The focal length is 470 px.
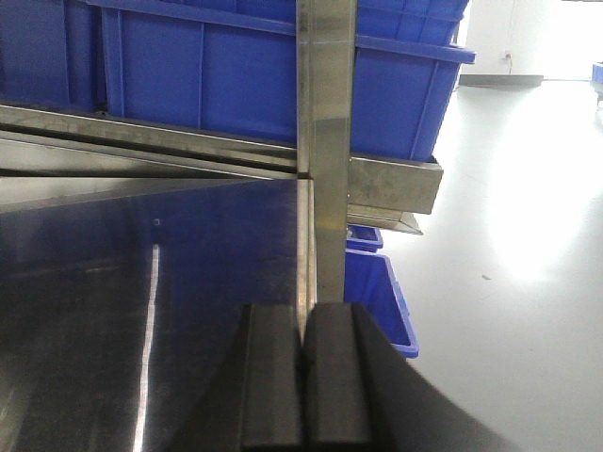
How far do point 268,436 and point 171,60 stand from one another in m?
0.56

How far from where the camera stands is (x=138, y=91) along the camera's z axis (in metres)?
0.59

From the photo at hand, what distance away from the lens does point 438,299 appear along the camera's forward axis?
5.338ft

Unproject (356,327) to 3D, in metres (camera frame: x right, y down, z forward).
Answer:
(0.012, 0.026, 0.105)

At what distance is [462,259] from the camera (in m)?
1.95

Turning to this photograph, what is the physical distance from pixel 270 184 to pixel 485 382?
0.99 m

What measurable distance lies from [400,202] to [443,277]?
4.073 ft

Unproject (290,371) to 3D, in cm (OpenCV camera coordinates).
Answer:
(-0.2, 3.1, 9.0)

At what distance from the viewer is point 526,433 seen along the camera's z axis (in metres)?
1.09

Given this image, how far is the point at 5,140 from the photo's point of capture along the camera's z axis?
559 millimetres

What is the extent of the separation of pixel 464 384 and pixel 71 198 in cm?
109.7

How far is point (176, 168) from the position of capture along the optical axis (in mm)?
573

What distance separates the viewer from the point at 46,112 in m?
0.60

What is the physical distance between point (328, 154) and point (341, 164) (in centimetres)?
1.9

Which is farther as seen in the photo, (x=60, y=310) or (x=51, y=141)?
(x=51, y=141)

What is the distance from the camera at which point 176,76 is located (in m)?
0.58

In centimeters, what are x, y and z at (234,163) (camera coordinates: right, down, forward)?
(-8.8, -6.1, 59.9)

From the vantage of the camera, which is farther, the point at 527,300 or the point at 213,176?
the point at 527,300

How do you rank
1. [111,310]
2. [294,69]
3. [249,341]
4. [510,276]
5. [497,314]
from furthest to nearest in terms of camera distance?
[510,276]
[497,314]
[294,69]
[111,310]
[249,341]

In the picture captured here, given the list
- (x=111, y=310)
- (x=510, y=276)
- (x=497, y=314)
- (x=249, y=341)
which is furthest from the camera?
(x=510, y=276)

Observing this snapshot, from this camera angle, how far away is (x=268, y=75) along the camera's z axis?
1.854 ft

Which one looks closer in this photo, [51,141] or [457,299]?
[51,141]
